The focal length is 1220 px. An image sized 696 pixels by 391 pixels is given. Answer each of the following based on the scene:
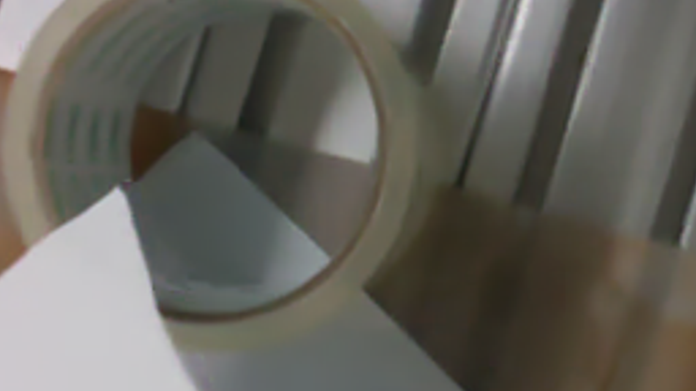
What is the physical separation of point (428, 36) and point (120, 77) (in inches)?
3.19

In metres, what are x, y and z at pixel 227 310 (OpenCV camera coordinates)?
(-0.027, 0.026, 0.291)

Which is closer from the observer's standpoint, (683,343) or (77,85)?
(77,85)

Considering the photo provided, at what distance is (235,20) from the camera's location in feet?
1.139

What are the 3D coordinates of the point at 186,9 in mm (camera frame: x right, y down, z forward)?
(-40, -47, 320)

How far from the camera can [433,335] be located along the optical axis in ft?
1.117

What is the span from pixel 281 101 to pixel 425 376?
85mm

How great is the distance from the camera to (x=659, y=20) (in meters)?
0.330

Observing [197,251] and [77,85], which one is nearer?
[77,85]

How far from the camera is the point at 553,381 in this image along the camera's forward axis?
1.100 ft

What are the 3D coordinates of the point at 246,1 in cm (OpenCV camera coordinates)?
(-2.6, -5.0, 32.3)

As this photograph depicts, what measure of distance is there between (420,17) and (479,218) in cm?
5.8

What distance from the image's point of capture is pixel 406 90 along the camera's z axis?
28.0 centimetres

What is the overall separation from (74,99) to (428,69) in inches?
3.66

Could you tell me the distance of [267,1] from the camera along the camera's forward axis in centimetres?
31.7

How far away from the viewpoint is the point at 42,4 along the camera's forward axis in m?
0.355

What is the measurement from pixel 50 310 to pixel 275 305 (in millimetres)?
47

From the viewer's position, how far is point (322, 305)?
285 mm

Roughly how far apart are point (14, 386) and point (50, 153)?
53mm

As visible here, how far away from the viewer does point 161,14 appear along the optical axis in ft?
1.036
